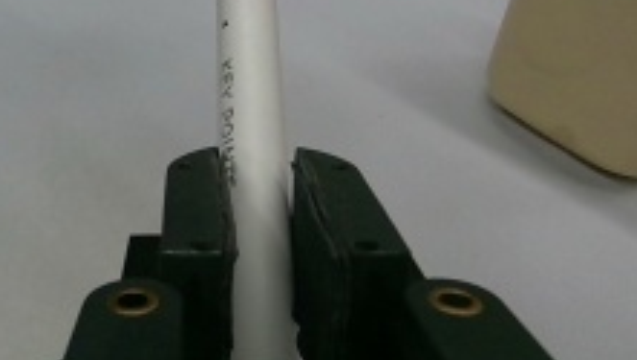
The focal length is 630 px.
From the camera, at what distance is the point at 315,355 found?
0.082 metres

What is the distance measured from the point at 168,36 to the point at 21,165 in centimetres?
11.0

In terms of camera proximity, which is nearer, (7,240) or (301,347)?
(301,347)

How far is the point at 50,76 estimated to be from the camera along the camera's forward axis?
27.6 cm

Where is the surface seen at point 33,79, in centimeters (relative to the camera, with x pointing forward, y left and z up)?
(27.3, 13.3, 4.7)

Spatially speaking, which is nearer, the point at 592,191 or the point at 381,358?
the point at 381,358

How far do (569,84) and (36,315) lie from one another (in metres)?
0.208

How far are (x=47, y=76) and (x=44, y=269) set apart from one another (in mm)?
115

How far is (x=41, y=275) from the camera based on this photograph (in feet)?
0.651

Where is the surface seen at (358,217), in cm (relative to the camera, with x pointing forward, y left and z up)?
(8.3, -0.5, -0.5)

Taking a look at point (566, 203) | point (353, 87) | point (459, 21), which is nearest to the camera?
point (566, 203)

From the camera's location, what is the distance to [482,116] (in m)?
0.288

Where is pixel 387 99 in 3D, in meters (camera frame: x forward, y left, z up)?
(0.289, -0.030, 0.036)

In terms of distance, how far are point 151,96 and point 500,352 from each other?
234mm

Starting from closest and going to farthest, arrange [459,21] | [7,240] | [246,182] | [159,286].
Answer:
[159,286]
[246,182]
[7,240]
[459,21]

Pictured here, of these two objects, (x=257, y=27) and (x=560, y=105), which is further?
(x=560, y=105)

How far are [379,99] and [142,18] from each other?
0.132 metres

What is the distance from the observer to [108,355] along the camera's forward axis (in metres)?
0.058

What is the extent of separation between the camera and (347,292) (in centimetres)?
7.5

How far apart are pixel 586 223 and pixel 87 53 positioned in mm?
226

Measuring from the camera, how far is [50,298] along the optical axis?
19.3 centimetres

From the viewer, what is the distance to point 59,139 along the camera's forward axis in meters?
0.246

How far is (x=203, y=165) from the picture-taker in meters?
0.092
